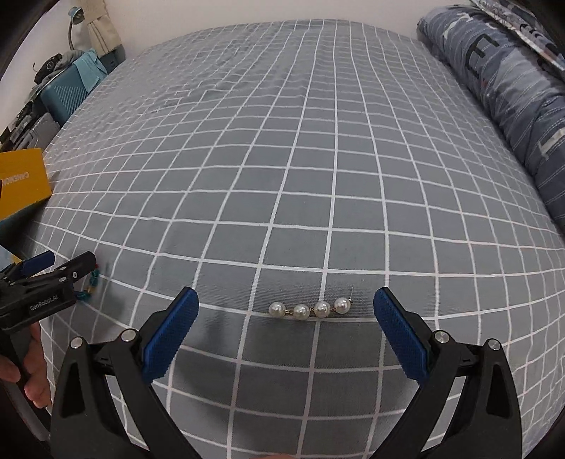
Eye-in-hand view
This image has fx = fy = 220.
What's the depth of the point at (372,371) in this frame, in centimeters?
The camera is 11.8 cm from the point at (372,371).

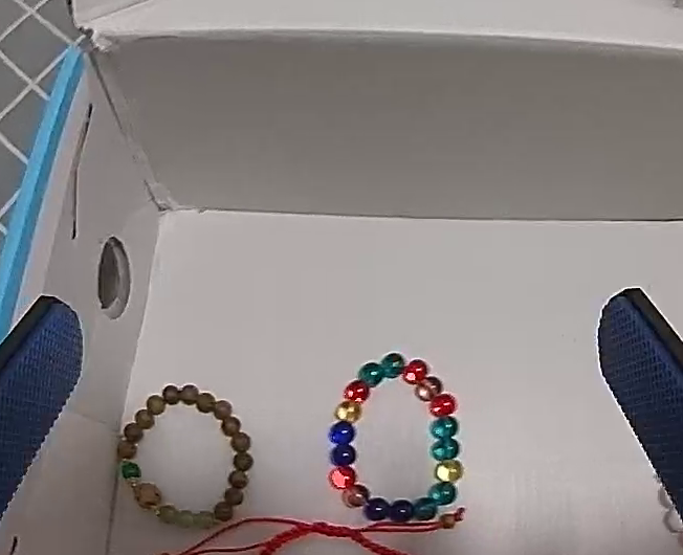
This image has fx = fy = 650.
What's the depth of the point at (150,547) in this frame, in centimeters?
The camera is 24.1 cm from the point at (150,547).

